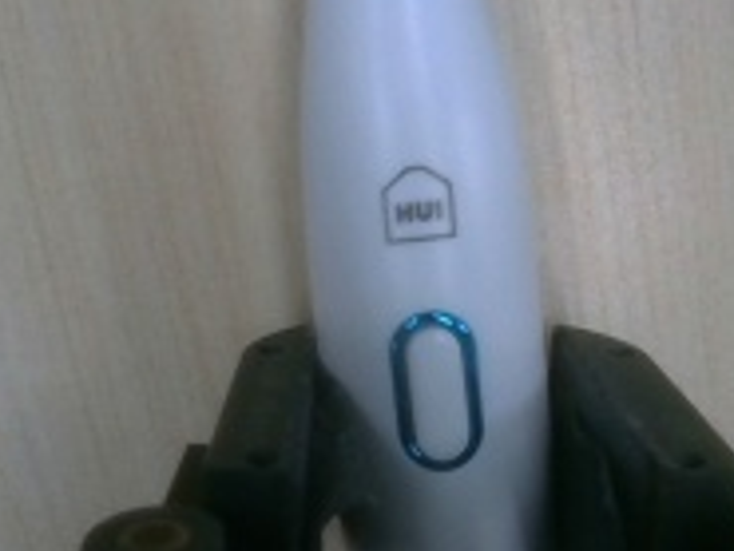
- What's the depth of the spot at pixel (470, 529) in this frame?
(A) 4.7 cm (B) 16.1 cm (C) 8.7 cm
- C
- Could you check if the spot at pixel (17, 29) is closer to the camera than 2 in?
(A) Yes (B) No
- B
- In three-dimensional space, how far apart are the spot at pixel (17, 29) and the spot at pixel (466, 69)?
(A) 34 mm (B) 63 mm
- B
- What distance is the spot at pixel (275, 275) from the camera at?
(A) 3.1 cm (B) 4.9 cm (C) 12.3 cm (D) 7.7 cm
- C
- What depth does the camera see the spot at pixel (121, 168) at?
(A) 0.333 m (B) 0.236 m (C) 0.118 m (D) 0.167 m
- C
